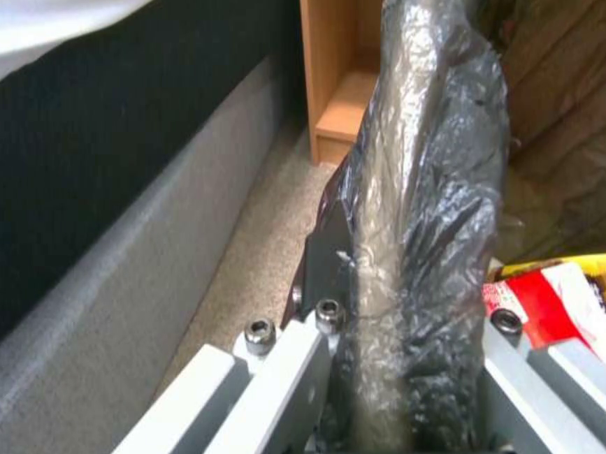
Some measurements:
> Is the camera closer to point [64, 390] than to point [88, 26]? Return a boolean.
False
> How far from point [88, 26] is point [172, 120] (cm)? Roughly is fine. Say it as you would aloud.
Thirteen centimetres
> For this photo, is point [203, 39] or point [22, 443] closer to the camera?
Point [22, 443]
